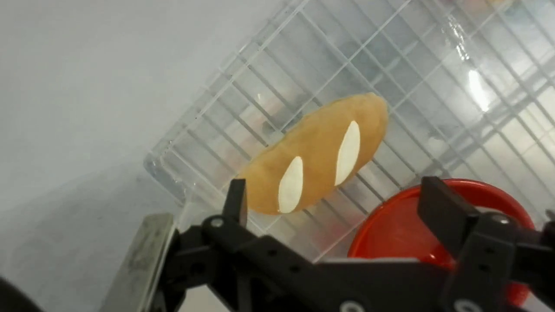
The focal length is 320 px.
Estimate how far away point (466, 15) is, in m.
0.27
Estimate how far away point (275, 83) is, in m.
0.28
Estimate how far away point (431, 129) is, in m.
0.30
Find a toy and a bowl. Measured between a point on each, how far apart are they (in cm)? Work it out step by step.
Toy: at (319, 156), depth: about 24.0 cm
Bowl: at (397, 230), depth: about 29.6 cm
Gap in the image plane: about 10.5 cm
Depth gap = 29.6 - 24.0 = 5.6 cm
Total distance = sqrt(gap in the image plane^2 + depth gap^2) = sqrt(10.5^2 + 5.6^2) = 11.9 cm
